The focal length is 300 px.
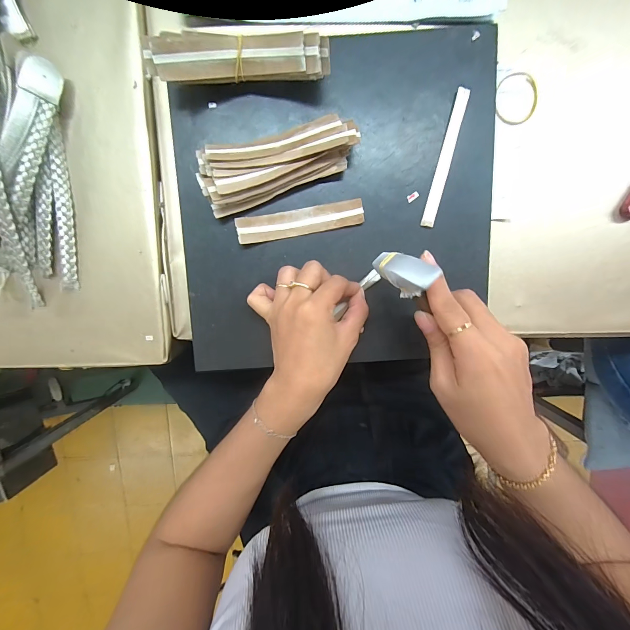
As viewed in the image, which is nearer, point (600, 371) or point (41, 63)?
point (41, 63)

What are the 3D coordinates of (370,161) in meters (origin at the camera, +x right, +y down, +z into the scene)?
(0.053, -0.146, 0.286)

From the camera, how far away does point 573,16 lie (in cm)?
28.8

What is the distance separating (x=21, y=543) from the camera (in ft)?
3.966

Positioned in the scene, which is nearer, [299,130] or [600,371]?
[299,130]

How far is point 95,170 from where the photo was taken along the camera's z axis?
30.2 centimetres

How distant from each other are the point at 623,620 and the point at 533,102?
1.272 ft

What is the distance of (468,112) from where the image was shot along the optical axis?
27.7 cm

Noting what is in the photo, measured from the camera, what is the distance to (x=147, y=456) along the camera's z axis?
1121mm

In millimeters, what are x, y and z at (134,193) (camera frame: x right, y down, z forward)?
(-185, -124, 309)

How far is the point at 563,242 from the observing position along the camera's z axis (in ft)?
1.052

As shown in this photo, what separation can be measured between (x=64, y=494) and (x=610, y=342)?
1.741 metres

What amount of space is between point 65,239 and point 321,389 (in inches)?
11.63

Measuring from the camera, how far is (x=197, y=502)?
0.903 ft

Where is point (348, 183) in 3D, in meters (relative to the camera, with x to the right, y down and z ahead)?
(0.032, -0.126, 0.289)

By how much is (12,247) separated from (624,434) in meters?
0.936

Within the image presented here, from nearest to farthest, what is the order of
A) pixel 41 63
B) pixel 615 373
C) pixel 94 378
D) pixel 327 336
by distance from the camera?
pixel 327 336
pixel 41 63
pixel 615 373
pixel 94 378

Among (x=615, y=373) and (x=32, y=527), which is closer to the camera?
(x=615, y=373)

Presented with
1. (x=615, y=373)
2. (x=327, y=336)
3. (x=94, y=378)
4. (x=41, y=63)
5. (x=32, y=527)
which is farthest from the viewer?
(x=32, y=527)

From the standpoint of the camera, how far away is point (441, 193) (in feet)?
0.944

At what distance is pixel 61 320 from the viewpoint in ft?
1.053

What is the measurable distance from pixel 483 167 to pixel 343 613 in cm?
36.0

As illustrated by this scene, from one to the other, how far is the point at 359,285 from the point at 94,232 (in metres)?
0.275
